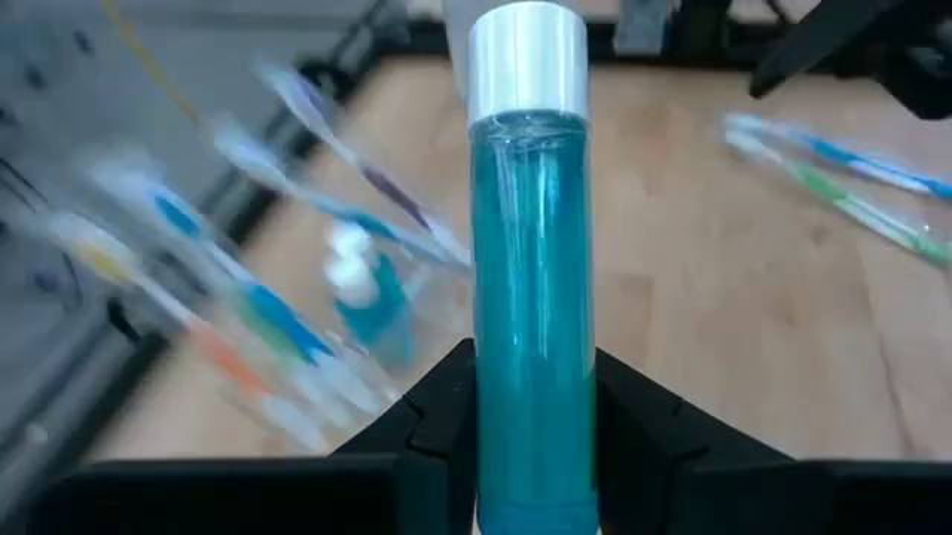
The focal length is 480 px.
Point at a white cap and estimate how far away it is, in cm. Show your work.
Pixel: (530, 63)
Edge pixels: (469, 64), (586, 61)
Size in pixels = √((586 − 469)² + (64 − 61)²) = 117 px
True size ≈ 2.0 cm
Distance = focal length × true size ÷ size in pixels = 480 × 2.0 ÷ 117 = 8.2 cm
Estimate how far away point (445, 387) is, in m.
0.080
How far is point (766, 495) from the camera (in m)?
0.042
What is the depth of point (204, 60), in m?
2.546
